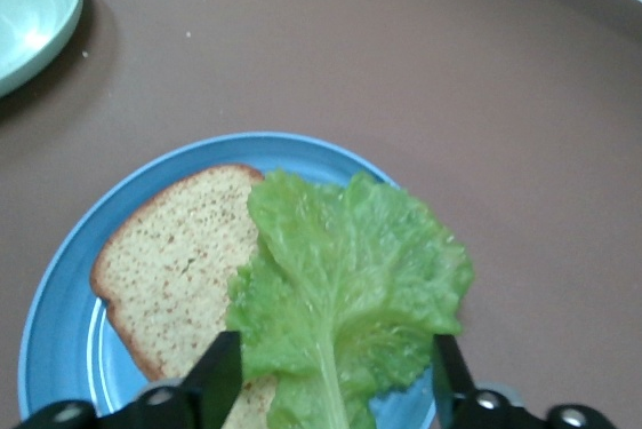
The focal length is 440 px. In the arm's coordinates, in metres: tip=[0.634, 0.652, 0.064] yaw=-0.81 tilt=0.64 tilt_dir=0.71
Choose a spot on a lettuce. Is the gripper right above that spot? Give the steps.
Lettuce: pixel (348, 287)
Going straight down, the gripper lands at: (340, 360)
Gap right in the image ≈ 0.004 m
Gap up in the image ≈ 0.030 m
Image right, in the arm's axes = (cos(yaw), sin(yaw)) = (cos(-0.81), sin(-0.81)) = (0.689, -0.724)
Image up, in the arm's axes = (-sin(yaw), cos(yaw)) = (0.724, 0.689)
Move = gap right × image right + gap up × image up = 0.004 × (0.689, -0.724) + 0.030 × (0.724, 0.689) = (0.024, 0.018) m
Goal = tip + move = (0.634, 0.652) + (0.024, 0.018) = (0.658, 0.670) m
Length of the move = √(0.024² + 0.018²) = 0.030 m
Lined up (within 0.02 m)? 0.030 ≥ 0.02, so no
